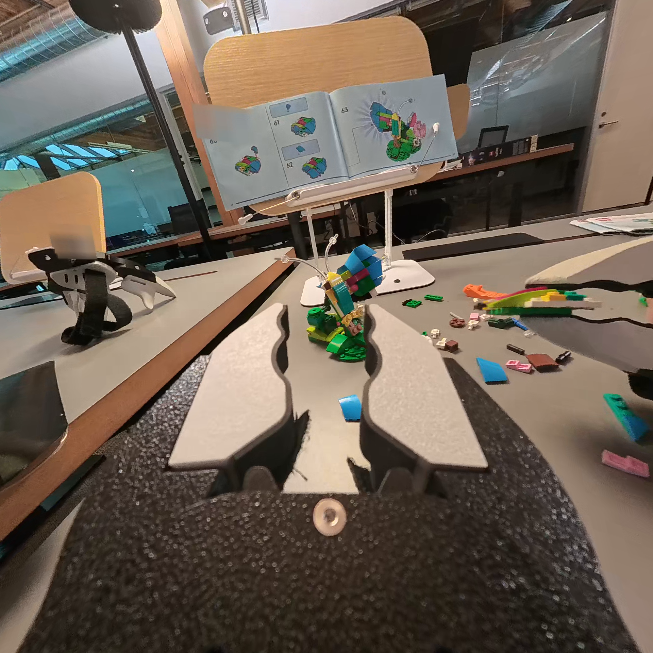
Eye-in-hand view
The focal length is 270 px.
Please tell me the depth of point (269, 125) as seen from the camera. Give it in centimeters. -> 39.1 cm.
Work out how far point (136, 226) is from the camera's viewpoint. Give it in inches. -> It's 170.3 in away.
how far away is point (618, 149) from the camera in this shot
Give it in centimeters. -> Around 305.7 cm.
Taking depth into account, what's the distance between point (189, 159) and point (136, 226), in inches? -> 56.5 in or so.
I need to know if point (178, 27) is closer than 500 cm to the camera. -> yes
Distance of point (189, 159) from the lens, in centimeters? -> The depth is 377.6 cm.
